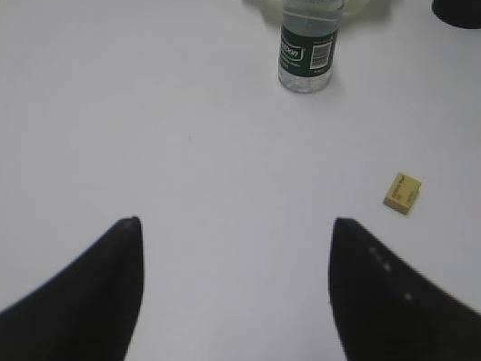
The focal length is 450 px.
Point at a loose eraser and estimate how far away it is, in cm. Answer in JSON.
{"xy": [402, 192], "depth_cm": 39.2}
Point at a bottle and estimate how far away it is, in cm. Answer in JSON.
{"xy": [308, 41], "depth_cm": 44.0}
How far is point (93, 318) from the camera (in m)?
0.08
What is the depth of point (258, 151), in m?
0.44
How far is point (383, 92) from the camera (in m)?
0.49
